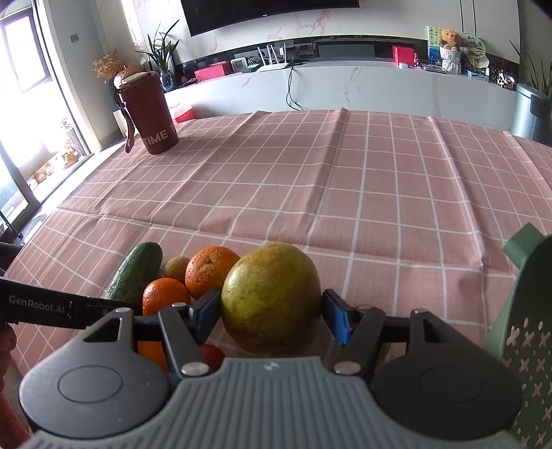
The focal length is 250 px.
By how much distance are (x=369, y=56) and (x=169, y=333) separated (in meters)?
1.912

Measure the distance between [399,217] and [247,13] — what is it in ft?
5.834

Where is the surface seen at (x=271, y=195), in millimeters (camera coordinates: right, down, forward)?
(-1, -41, 281)

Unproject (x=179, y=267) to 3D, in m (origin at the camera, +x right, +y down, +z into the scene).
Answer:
(-0.075, 0.028, 0.201)

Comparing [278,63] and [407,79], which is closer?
[407,79]

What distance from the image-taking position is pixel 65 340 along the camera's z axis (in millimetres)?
186

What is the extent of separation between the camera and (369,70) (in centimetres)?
120.6

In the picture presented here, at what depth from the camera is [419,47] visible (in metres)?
1.157

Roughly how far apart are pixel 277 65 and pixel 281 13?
0.401 metres

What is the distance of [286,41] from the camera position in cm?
142.3

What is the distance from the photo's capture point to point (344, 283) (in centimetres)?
18.6

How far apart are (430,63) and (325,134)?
1.548m

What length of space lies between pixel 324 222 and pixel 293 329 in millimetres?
137

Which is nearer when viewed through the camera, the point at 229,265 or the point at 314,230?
the point at 229,265

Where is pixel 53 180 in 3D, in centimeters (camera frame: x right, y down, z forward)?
(-237.4, -56.6, 201.9)

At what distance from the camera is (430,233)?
199 millimetres

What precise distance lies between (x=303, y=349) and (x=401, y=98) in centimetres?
159.3

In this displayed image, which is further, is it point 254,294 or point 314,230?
point 314,230

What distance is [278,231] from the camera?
0.236m

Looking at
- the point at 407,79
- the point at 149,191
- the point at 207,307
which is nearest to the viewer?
the point at 207,307

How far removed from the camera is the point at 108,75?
1686mm

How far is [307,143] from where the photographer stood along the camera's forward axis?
0.354 m

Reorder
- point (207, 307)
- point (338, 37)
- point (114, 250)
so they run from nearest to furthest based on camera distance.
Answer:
point (207, 307), point (114, 250), point (338, 37)
